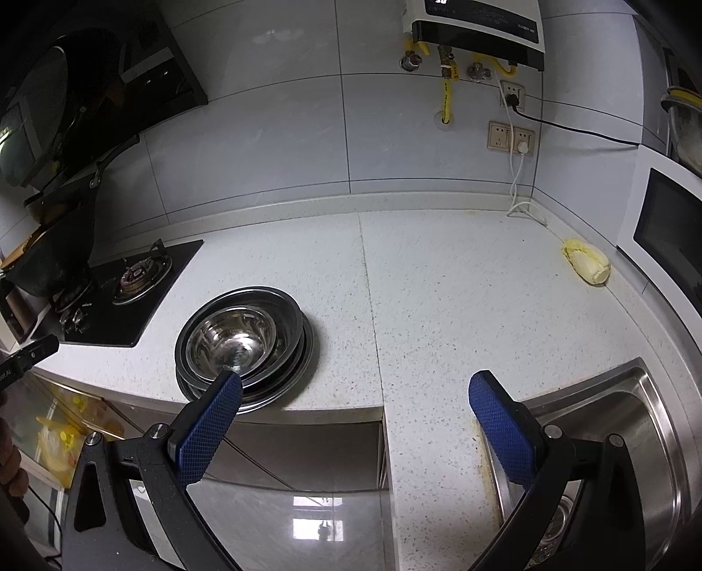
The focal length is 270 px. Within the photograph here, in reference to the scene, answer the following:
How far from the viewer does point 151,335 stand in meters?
0.397

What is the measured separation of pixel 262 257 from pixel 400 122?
471 mm

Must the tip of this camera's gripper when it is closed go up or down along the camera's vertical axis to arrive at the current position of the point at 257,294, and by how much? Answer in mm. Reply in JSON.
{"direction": "up", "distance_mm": 39}

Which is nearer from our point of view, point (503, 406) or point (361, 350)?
point (503, 406)

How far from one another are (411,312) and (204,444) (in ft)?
1.190

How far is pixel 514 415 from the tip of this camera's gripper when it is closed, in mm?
78

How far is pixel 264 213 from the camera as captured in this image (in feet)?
2.296

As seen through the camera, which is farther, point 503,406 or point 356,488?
point 356,488

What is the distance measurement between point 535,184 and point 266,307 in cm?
83.2

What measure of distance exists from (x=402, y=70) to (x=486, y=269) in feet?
1.689

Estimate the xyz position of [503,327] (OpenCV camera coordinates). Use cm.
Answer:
(22.9, 4.7, 36.3)

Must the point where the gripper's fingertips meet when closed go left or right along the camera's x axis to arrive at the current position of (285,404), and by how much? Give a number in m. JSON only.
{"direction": "left", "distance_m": 0.079}

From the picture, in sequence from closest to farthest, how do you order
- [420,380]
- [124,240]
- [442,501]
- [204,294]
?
[442,501] < [420,380] < [204,294] < [124,240]

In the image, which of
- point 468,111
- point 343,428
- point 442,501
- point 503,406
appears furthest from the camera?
point 468,111

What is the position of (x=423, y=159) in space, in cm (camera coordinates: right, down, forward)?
(18.8, -36.1, 63.5)

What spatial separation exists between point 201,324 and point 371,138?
57.1 centimetres

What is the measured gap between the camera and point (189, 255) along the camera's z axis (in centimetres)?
61.0

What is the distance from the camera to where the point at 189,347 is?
314 mm

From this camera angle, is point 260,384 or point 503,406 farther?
point 260,384

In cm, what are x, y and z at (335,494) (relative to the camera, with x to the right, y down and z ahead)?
(-6.1, 73.4, 80.9)

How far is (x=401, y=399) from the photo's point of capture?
0.963ft

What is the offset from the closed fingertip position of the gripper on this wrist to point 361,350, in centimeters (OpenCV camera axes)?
(1.1, 3.5, 22.6)

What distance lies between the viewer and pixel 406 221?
25.56 inches

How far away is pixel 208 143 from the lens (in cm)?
56.7

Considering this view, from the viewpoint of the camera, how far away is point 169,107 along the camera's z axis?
428mm

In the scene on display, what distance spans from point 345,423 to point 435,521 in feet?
0.600

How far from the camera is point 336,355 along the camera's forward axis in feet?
1.155
